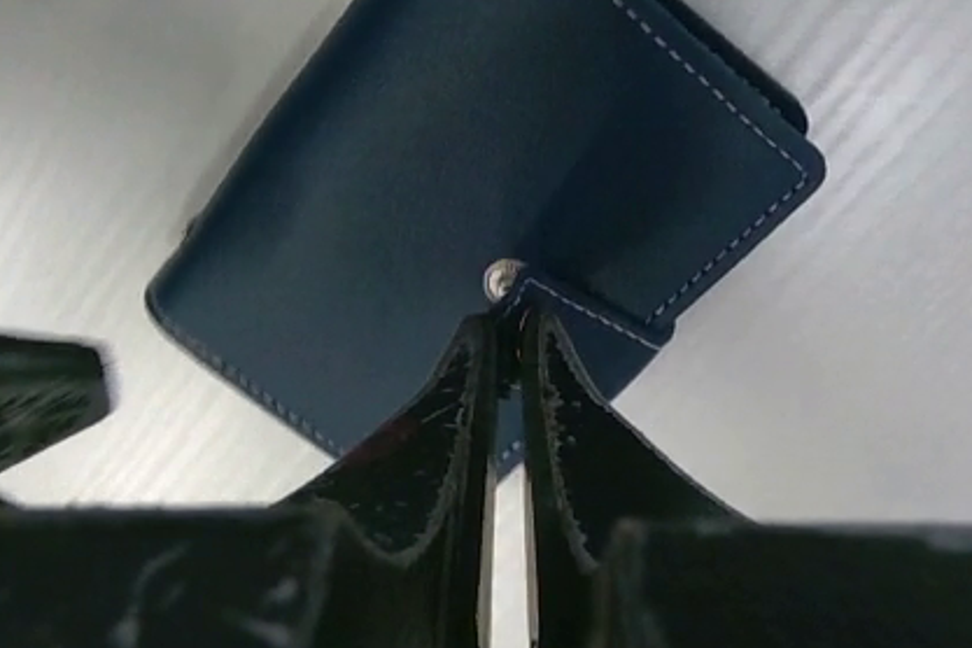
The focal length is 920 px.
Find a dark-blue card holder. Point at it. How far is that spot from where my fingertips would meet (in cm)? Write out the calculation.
Where the fingertips would meet: at (515, 334), depth ~ 14.9 cm
Dark-blue card holder: at (516, 99), depth ~ 15.3 cm
Ahead = object depth - fingertip depth = 15.3 - 14.9 = 0.4 cm
Right of the fingertips ~ 0.0 cm
Down from the fingertips ~ -3.9 cm
Distance = sqrt(ahead**2 + right**2 + down**2) = sqrt(0.4**2 + 0.0**2 + (-3.9)**2) = 3.9 cm
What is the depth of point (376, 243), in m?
0.165
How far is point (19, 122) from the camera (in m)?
0.178
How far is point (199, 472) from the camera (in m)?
0.205
